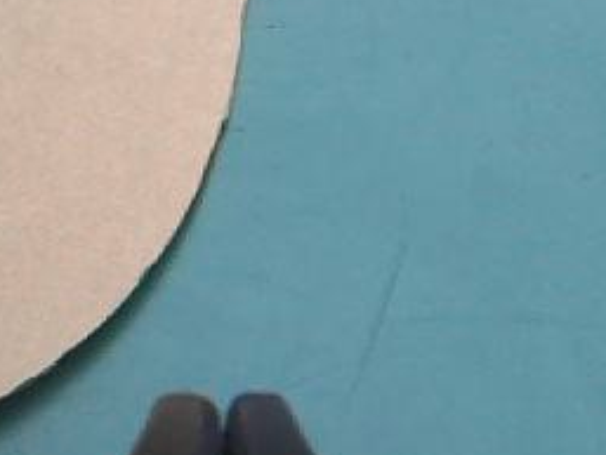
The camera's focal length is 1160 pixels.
| range to the point at (8, 333) (cm) | 23 |
| the point at (585, 161) z distance from camera (cm) | 26 |
| the point at (512, 295) depth from viewpoint (cm) | 24 |
| depth to the point at (562, 307) (cm) | 24 |
| nearest pick (the point at (260, 423), the point at (288, 215)) | point at (260, 423) |
| distance from the point at (8, 333) to the point at (260, 423) (cm) | 13 |
| the point at (588, 43) camera distance (cm) | 27 |
